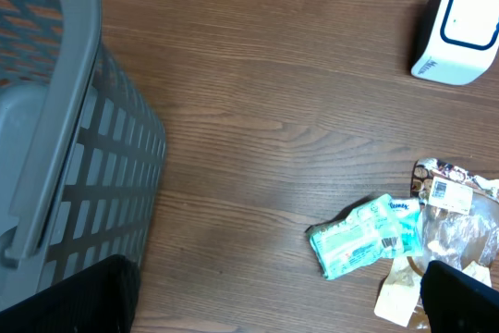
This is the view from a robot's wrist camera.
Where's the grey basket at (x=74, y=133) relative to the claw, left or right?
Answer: Left
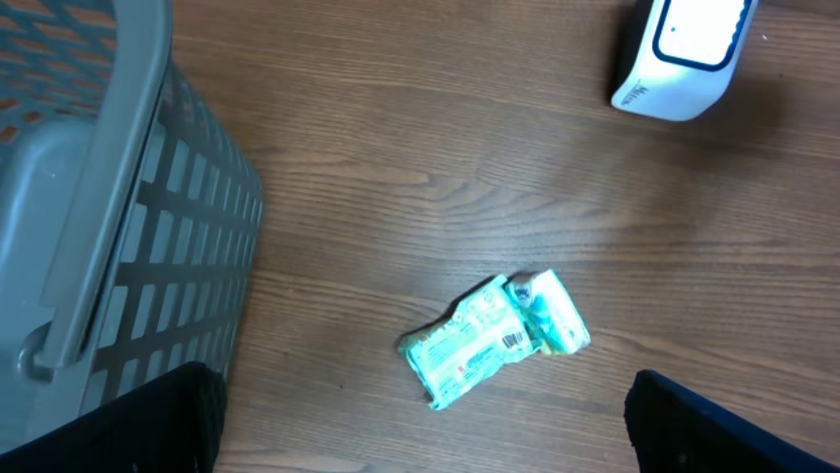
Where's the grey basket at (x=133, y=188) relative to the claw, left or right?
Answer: Left
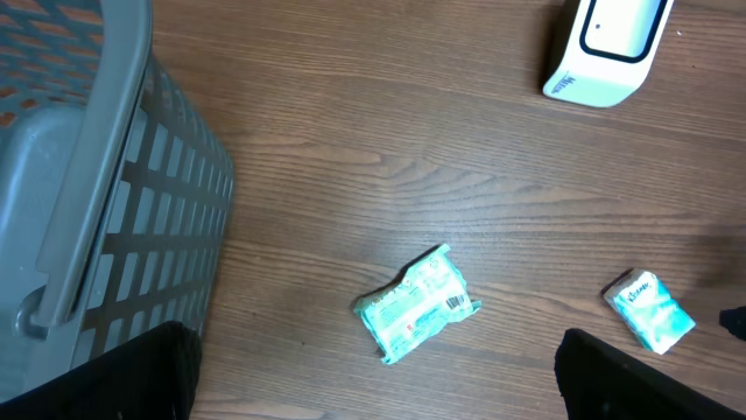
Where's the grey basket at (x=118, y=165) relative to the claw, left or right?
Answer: Left
